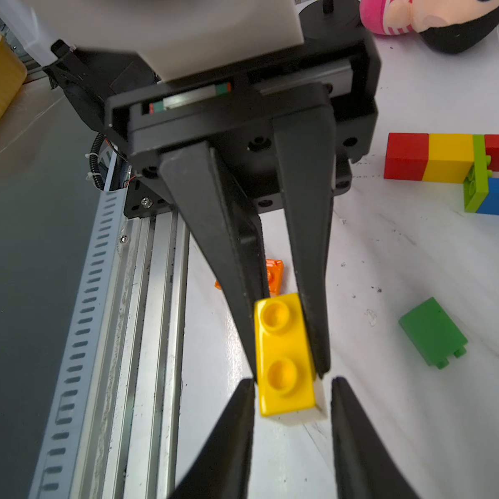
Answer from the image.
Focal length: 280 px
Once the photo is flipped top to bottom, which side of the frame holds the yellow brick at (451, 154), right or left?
right

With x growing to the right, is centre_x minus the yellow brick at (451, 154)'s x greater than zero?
no

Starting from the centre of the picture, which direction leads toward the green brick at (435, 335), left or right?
right

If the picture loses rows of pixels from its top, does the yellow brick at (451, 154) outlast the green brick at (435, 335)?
no

